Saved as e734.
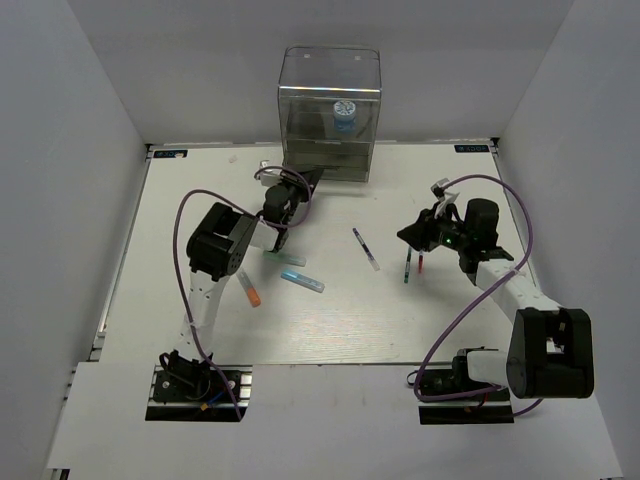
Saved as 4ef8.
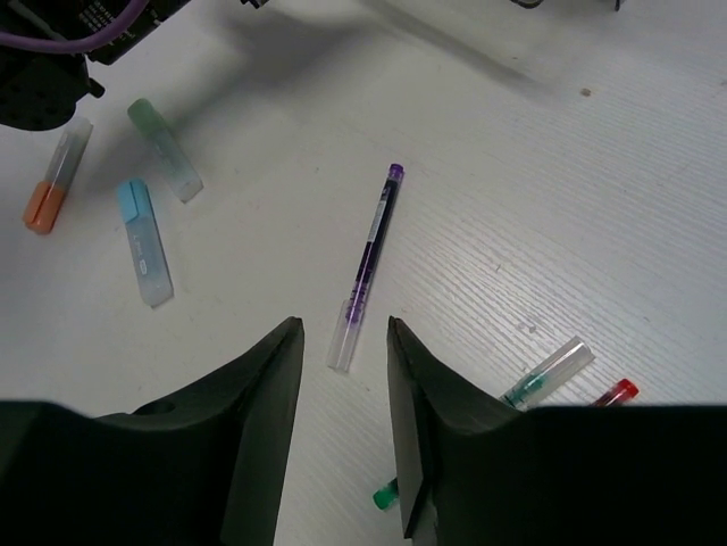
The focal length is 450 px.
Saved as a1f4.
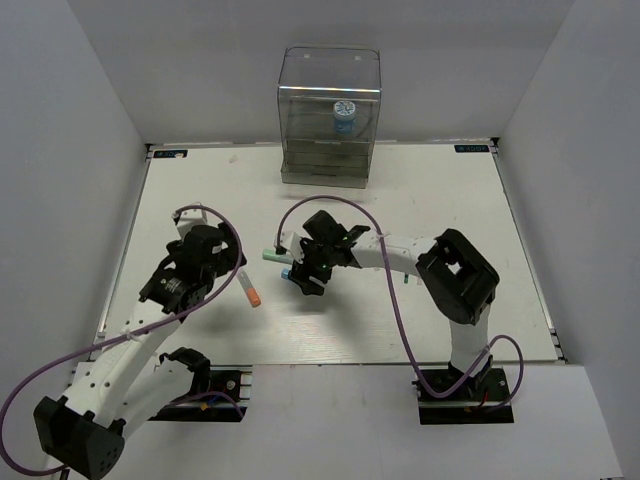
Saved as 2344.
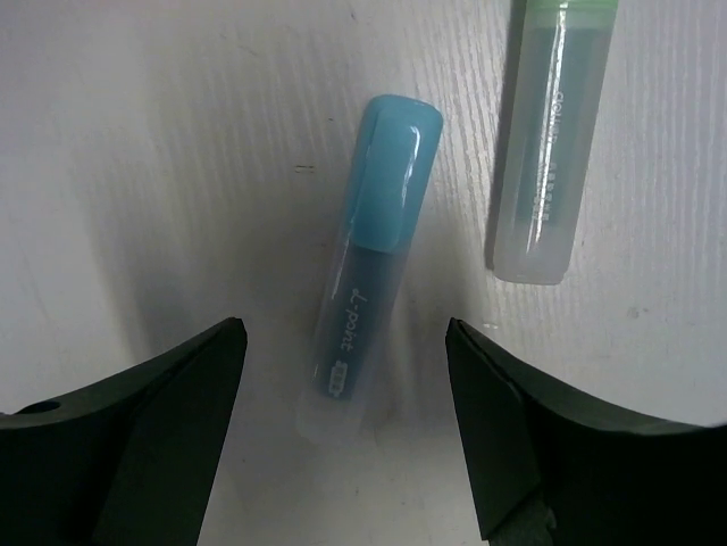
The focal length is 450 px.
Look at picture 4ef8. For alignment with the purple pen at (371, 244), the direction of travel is right.
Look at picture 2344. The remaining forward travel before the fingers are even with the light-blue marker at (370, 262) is 1.1 cm.
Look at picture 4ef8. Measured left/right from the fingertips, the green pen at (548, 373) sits 10.5 cm right.
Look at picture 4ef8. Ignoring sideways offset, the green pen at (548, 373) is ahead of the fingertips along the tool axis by 3.0 cm.
